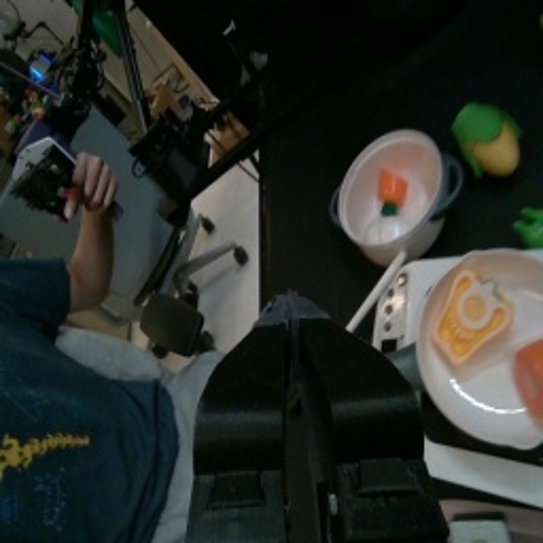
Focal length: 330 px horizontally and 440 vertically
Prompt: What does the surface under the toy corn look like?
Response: A plain black tabletop

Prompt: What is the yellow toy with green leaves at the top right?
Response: A toy ear of corn

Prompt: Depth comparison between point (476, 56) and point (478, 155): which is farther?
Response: Point (476, 56).

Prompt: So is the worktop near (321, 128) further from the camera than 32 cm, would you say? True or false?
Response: True.

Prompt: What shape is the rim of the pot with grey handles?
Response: Round

